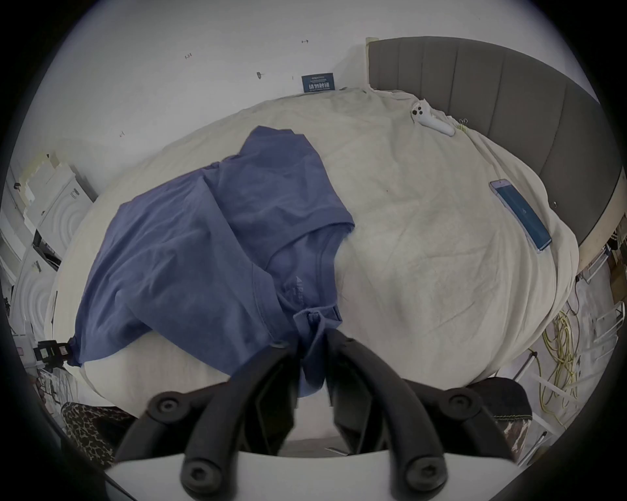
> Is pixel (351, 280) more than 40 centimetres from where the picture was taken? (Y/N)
N
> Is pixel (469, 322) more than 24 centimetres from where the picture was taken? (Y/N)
N
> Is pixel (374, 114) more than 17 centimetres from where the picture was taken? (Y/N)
Y
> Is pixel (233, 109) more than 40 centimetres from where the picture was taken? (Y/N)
Y
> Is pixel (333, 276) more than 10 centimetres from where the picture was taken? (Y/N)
Y
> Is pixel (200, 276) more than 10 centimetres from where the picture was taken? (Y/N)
Y
